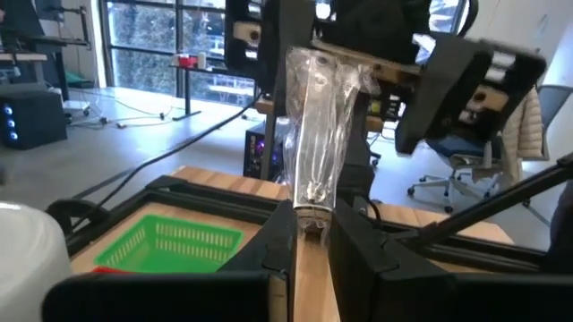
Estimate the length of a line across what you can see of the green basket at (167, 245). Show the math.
True size: about 15.8 cm
Edges: (113, 243), (239, 243)
Apparent size = 239 - 113 = 126 px
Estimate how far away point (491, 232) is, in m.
0.584
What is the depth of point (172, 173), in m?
0.705
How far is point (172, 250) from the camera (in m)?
0.429
